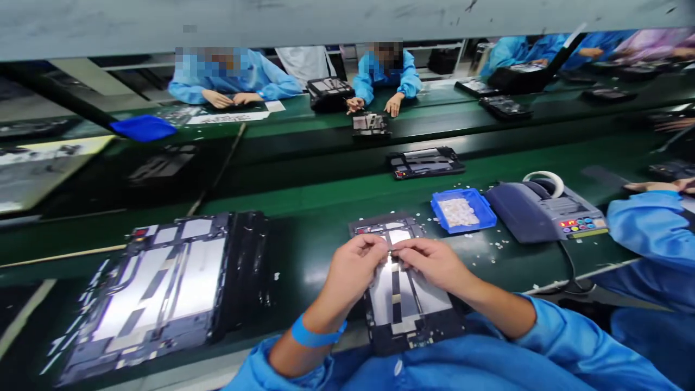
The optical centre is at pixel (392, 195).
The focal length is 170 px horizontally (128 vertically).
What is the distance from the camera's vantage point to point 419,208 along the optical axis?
0.496 m

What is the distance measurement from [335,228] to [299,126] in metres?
0.718

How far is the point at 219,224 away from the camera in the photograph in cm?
31.1

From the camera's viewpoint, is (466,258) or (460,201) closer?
(466,258)

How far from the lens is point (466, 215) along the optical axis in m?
0.476

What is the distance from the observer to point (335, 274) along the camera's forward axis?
236 millimetres

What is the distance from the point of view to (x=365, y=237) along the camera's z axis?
27.4 centimetres

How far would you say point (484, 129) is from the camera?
2.444ft

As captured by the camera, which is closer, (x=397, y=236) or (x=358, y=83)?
(x=397, y=236)

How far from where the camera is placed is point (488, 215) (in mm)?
440

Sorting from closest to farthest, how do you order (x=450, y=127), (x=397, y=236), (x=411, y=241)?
1. (x=411, y=241)
2. (x=397, y=236)
3. (x=450, y=127)

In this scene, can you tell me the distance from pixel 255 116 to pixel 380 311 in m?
1.139

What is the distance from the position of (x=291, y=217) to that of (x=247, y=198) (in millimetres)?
188

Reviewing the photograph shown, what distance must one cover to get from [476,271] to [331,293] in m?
0.324

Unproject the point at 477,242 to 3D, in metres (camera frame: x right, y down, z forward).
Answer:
(0.216, 0.159, 0.439)

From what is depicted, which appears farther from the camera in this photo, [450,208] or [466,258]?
[450,208]

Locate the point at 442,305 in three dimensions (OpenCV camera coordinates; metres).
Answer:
(0.086, 0.251, 0.297)

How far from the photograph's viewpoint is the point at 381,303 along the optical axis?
299 mm

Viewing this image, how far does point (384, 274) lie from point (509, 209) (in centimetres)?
36.6

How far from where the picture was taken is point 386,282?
319 mm

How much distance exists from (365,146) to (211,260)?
25.23 inches

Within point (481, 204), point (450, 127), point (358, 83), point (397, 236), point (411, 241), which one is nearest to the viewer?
point (411, 241)

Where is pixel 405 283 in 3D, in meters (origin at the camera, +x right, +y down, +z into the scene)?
(0.024, 0.213, 0.319)
